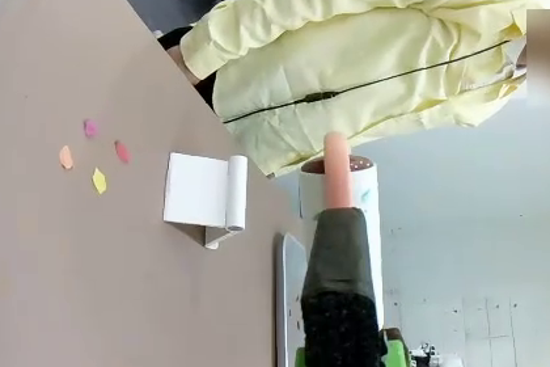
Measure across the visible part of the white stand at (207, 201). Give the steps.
True size ≈ 11.1 cm
Endpoints: (165, 199), (245, 203)
Size in pixels = √((245 - 165)² + (203 - 199)²) = 80 px
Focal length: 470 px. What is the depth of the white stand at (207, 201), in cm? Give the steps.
Depth = focal length × true size / size in pixels = 470 × 11.1 / 80 = 65.2 cm
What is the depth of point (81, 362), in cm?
42.2
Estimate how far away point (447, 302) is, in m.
4.08
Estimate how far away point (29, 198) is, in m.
0.37
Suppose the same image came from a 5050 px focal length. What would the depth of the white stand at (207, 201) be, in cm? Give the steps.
Depth = focal length × true size / size in pixels = 5050 × 11.1 / 80 = 700.7 cm
